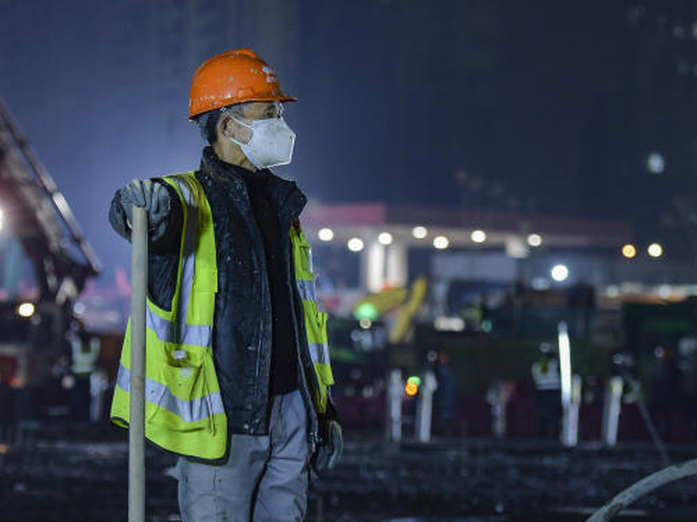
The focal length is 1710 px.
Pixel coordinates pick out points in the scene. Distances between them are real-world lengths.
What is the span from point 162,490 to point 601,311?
58.8 feet

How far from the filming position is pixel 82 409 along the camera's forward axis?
28.3m

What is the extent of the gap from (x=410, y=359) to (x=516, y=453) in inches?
319

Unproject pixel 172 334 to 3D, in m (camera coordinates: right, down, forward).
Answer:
(-0.57, 0.24, 5.51)

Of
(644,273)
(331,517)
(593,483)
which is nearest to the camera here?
(331,517)

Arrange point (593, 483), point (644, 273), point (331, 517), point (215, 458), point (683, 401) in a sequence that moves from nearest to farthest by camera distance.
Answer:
point (215, 458), point (331, 517), point (593, 483), point (683, 401), point (644, 273)

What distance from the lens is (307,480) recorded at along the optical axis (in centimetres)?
585

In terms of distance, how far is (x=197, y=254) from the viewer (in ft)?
18.1

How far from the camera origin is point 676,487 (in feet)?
60.9

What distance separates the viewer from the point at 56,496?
1560cm

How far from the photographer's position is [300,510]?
5657 millimetres

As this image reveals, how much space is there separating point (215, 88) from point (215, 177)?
0.32 meters

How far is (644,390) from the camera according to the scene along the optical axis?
1144 inches

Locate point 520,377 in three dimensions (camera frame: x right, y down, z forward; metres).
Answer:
(3.06, 2.09, 30.65)

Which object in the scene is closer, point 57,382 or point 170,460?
point 170,460

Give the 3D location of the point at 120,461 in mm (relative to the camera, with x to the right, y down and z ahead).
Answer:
(-2756, 2431, 20504)

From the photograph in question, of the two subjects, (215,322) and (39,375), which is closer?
(215,322)

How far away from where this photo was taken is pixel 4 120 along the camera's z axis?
3072 centimetres

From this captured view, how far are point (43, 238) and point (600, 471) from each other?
621 inches

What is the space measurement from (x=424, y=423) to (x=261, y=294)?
70.9ft

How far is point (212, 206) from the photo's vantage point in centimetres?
567

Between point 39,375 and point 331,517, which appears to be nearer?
point 331,517

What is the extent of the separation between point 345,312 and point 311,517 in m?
44.2
